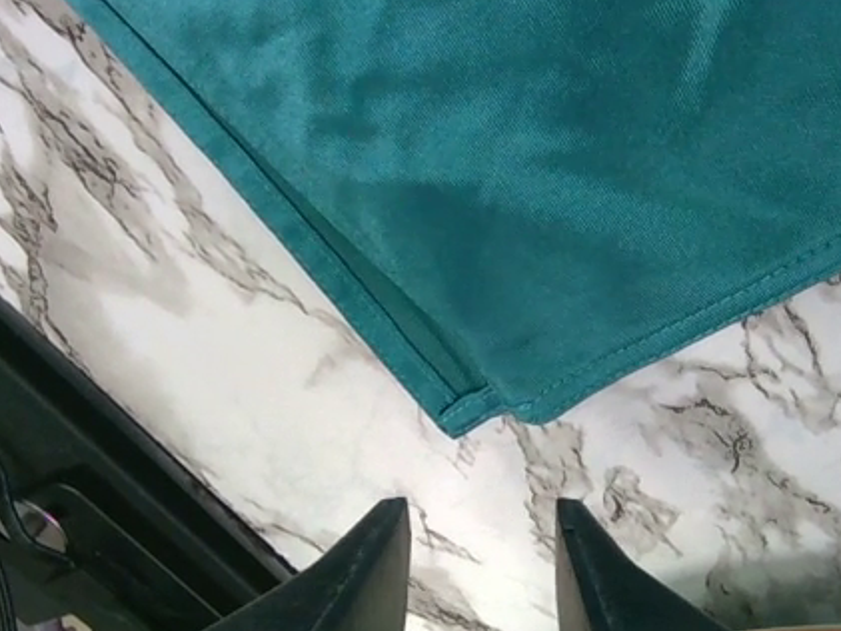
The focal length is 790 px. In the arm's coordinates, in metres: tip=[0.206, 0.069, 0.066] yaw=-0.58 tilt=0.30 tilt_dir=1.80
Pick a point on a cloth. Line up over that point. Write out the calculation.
Cloth: at (550, 150)
Where the gripper would land: (533, 364)
Gap right in the image ≈ 0.003 m
Gap up in the image ≈ 0.052 m
Image right, in the arm's axes = (cos(yaw), sin(yaw)) = (cos(-0.58), sin(-0.58)) = (0.836, -0.548)
Image up, in the arm's axes = (-sin(yaw), cos(yaw)) = (0.548, 0.836)
Move = gap right × image right + gap up × image up = 0.003 × (0.836, -0.548) + 0.052 × (0.548, 0.836) = (0.031, 0.042) m
Goal = tip + move = (0.206, 0.069) + (0.031, 0.042) = (0.237, 0.111) m
Length of the move = √(0.031² + 0.042²) = 0.052 m
Lined up before moving (within 0.02 m)? 0.052 ≥ 0.02, so no
